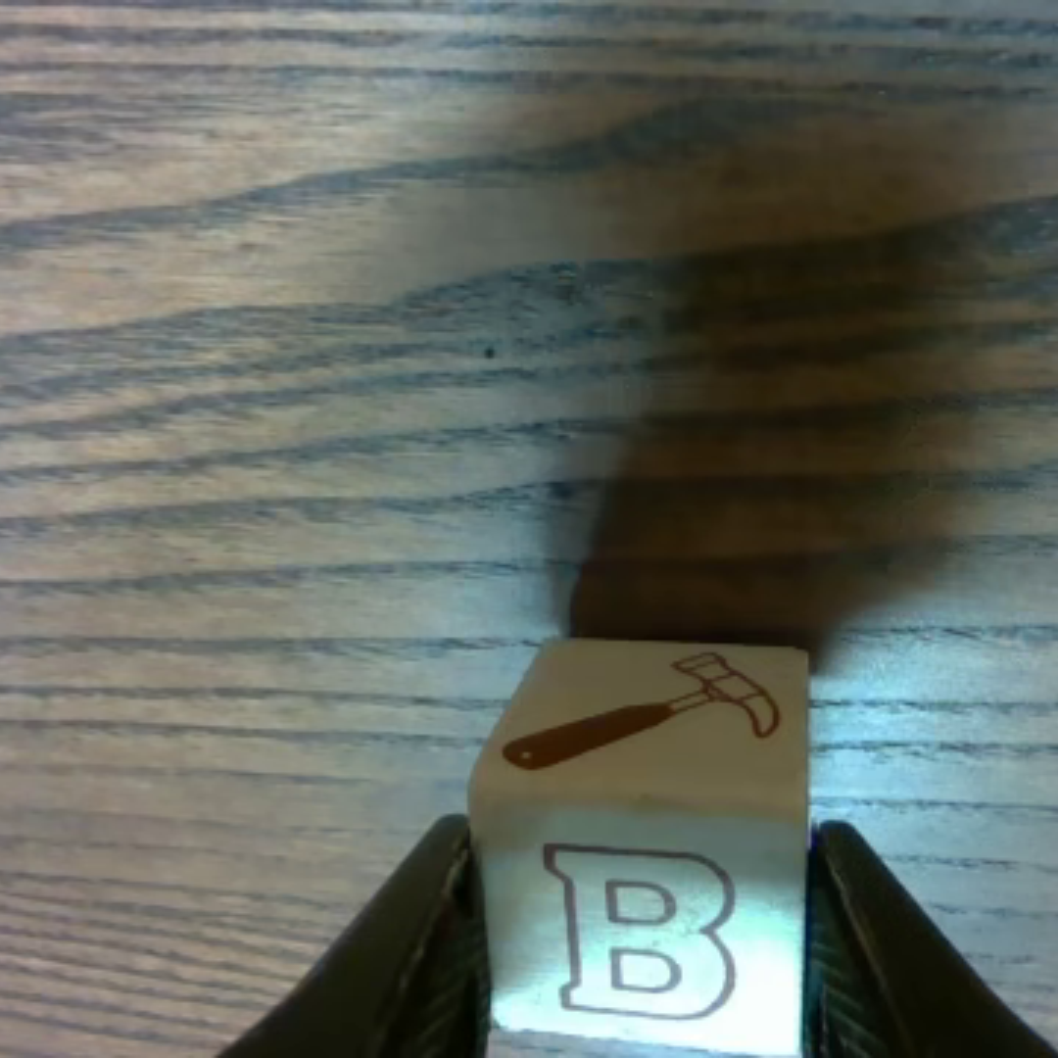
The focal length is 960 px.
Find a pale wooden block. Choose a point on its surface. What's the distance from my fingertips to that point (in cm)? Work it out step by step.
Where the fingertips would meet: at (642, 875), depth ≈ 9.5 cm
Pale wooden block: at (642, 765), depth ≈ 8.7 cm
Ahead = object depth − fingertip depth = 8.7 − 9.5 = -0.8 cm
Right of the fingertips ≈ 0.0 cm
Down from the fingertips ≈ -1.3 cm
Straight-line distance = √(ahead² + right² + down²) = √((-0.8)² + 0.0² + (-1.3)²) = 1.5 cm
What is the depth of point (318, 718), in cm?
12.8
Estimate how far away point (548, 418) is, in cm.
10.5
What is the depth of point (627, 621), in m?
0.115
